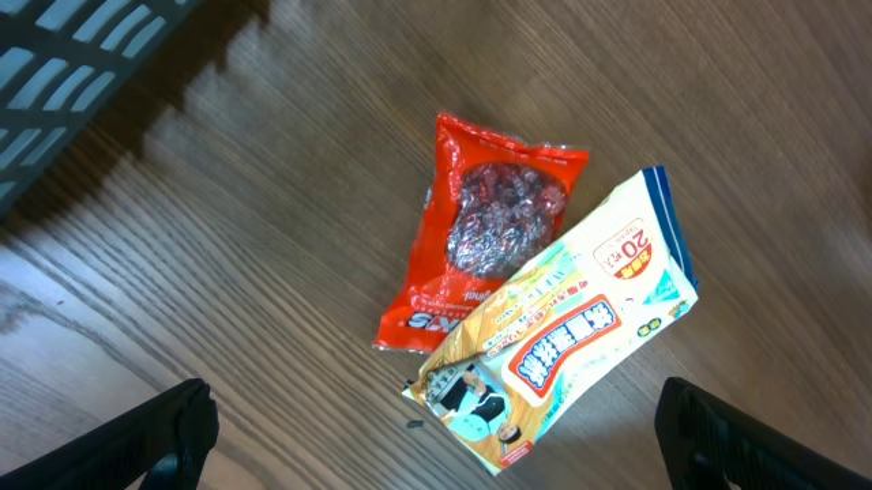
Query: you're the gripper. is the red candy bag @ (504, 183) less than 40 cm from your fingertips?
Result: yes
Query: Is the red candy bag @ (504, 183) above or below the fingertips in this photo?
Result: above
